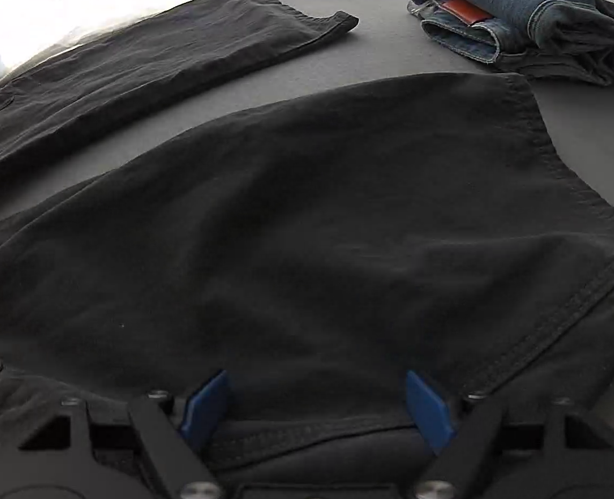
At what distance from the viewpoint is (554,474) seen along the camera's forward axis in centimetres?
5.0

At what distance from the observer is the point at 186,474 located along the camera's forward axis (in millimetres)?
59

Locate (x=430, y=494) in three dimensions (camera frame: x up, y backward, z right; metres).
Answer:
(-0.038, -0.052, 0.019)

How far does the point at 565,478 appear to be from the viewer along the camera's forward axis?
0.05m

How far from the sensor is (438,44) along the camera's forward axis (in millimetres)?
377

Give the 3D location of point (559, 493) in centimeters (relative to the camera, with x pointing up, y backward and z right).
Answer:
(-3.8, -4.6, 4.0)

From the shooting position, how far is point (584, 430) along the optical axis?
0.07 metres

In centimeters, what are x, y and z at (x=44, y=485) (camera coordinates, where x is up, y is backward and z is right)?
(-3.8, -4.7, -4.5)

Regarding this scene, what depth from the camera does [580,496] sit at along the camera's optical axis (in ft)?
0.14

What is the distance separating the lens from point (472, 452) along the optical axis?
0.06 metres

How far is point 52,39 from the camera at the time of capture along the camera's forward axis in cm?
43.3

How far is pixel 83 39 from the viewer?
1.514ft
